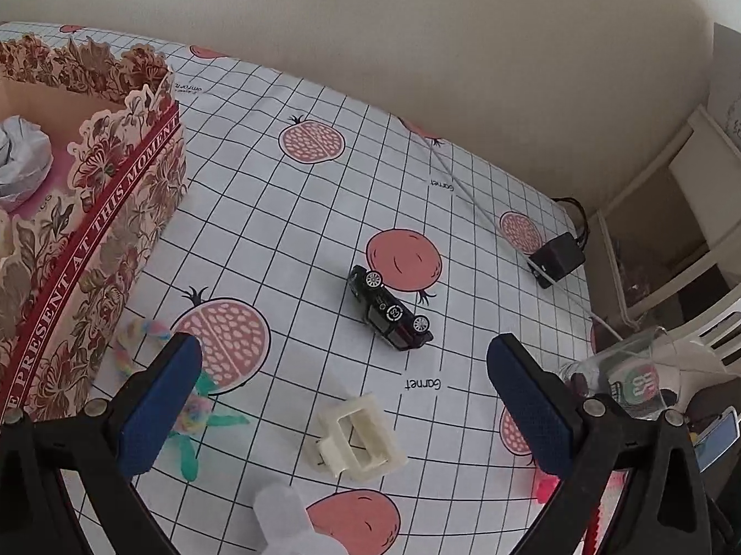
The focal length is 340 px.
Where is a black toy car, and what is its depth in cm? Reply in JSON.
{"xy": [406, 331], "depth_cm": 21.3}
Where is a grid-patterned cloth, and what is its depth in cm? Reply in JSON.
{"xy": [272, 231], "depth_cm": 25.5}
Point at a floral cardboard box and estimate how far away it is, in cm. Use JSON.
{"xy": [64, 256], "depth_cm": 11.1}
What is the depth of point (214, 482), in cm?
14.9
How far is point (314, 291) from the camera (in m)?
0.240
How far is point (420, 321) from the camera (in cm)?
21.4
